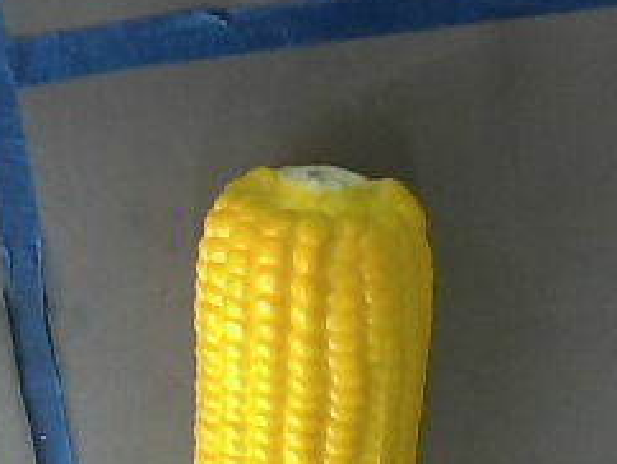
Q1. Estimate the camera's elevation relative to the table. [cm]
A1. 26.0

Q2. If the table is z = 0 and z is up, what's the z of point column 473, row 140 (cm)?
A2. 0.0

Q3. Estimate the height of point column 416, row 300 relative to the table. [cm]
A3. 3.8

